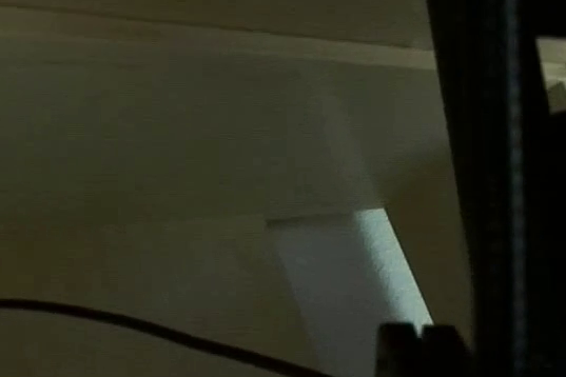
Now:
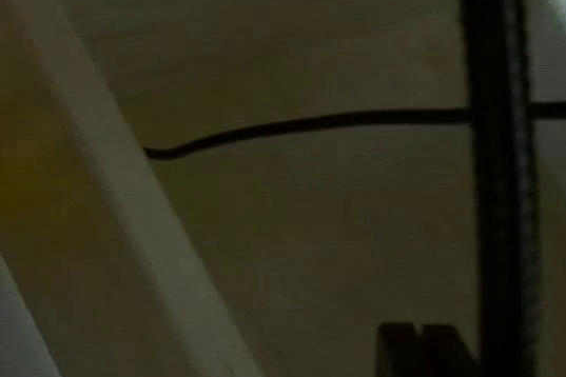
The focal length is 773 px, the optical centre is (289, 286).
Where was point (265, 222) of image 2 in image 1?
[60, 366]
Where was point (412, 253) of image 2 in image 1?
out of view
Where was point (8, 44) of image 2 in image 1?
out of view
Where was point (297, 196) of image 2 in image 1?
[97, 347]
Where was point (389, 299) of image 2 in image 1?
out of view
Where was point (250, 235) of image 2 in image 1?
[43, 375]
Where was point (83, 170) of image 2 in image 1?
out of view
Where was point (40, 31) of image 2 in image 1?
out of view
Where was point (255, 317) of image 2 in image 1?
out of view
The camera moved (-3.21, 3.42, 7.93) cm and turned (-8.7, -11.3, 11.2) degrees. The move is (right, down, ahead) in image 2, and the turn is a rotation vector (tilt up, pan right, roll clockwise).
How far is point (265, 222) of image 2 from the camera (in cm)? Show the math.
In image 1: (60, 366)
Lens distortion: small
With the camera's turn undone = (60, 366) rotated by (8.7, 11.3, -11.2) degrees = (227, 275)
Disparity in y = 275 - 222 = 53 px
Pixels from centre = 275 - 286 = -11 px
Depth = (focal length × move down - pixels from centre × move ahead) / disparity = (773 × 3.42 - (-11) × 7.93) / 53 = (2643.66 - (-87.23)) / 53 = 2730.89 / 53 = 51.5 cm
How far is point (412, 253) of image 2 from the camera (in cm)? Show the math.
In image 1: out of view, so can't triangulate
Estimated depth ≈ 55.2 cm
